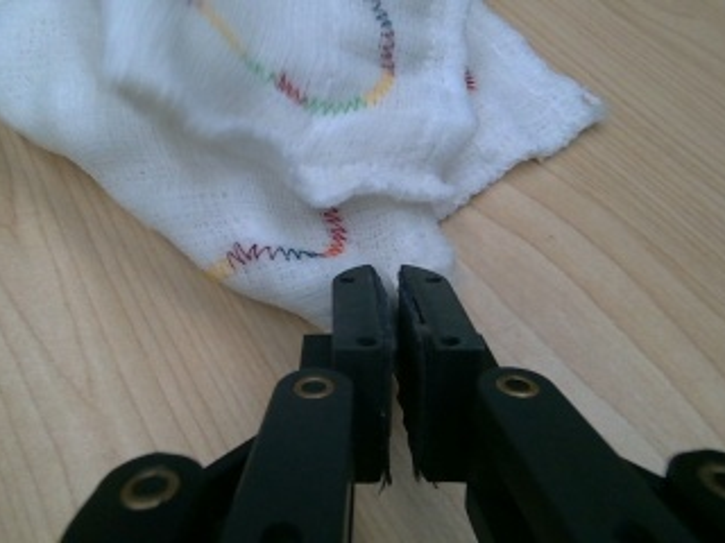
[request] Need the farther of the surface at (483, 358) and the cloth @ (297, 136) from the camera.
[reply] the cloth @ (297, 136)
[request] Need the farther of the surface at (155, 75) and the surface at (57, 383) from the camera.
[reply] the surface at (57, 383)
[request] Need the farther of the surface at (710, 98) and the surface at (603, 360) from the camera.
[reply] the surface at (710, 98)
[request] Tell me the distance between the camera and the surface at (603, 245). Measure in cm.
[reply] Around 13.8 centimeters.
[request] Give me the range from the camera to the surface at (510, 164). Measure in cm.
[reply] The depth is 14.5 centimeters.
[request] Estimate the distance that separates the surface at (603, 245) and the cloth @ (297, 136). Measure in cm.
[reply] Approximately 9.0 centimeters.
